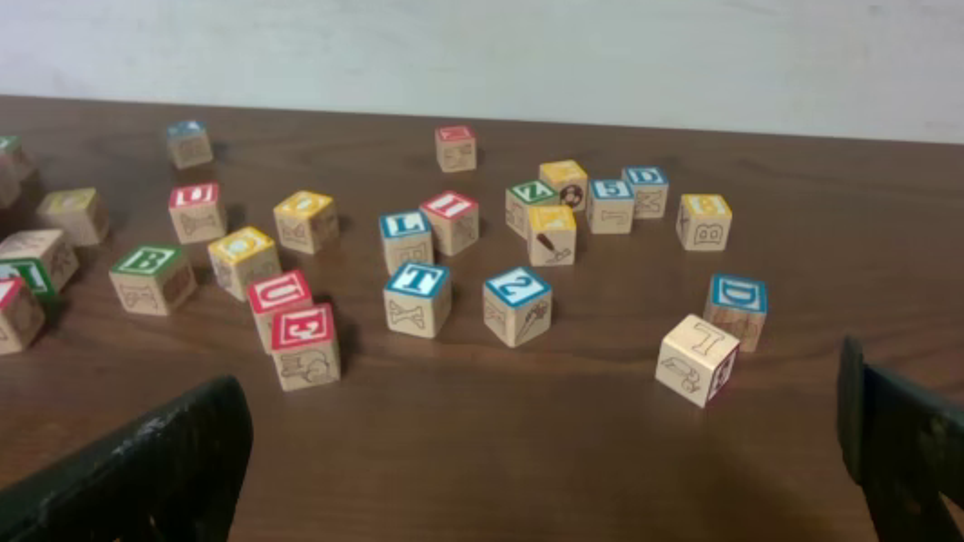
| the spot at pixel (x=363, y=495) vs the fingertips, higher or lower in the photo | lower |
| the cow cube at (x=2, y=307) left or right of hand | left |
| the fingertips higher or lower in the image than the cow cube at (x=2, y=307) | lower |
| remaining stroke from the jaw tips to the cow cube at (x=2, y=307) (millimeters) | 187 |
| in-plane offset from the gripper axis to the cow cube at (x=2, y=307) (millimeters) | left: 286; down: 103 |
